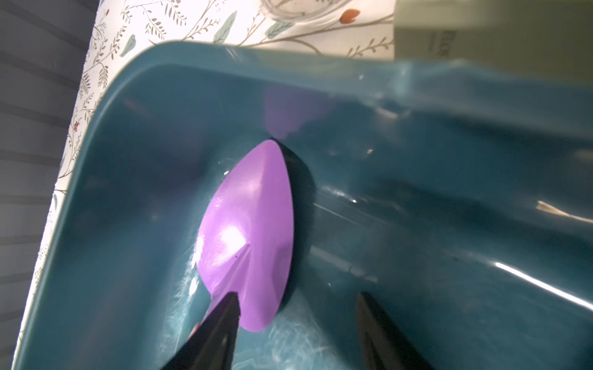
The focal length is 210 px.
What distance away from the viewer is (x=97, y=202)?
4.15 inches

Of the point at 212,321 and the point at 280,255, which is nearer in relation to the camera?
the point at 212,321

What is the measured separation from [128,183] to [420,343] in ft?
0.519

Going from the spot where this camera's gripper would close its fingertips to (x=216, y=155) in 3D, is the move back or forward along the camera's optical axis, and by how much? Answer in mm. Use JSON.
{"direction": "forward", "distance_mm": 35}

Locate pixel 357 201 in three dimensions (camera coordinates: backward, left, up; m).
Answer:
(-0.103, -0.030, -0.008)

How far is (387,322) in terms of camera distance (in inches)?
2.91

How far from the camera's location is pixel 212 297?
11.8 cm

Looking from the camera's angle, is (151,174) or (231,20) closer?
(151,174)

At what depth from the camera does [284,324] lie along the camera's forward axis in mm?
113

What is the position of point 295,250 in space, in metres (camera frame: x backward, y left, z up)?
(-0.114, 0.000, -0.034)

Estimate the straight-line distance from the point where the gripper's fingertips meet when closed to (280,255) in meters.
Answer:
0.021

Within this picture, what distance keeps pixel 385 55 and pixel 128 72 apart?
4.78 inches

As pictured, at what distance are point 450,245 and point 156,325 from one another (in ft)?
0.613

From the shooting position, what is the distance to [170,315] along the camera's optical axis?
0.475 ft

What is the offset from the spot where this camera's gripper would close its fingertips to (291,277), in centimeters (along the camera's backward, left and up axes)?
(-1.9, 0.3, 0.2)

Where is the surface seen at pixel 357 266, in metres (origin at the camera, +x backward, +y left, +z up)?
(-0.101, -0.030, -0.037)

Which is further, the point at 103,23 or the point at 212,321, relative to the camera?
the point at 103,23

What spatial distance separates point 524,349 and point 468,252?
0.111ft

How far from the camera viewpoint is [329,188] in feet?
0.360

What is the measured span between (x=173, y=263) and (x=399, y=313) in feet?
0.463

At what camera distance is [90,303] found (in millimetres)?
116

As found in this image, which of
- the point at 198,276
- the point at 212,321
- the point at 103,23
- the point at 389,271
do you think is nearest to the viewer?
the point at 212,321

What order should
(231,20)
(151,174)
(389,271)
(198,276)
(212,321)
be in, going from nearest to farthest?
(212,321) → (389,271) → (151,174) → (198,276) → (231,20)

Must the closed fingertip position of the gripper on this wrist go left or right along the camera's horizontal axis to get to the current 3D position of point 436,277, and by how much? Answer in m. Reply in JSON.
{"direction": "right", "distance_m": 0.059}

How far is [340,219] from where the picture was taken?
4.19 inches

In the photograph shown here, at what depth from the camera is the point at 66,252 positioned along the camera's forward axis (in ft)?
0.337

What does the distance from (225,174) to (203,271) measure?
5.4 cm
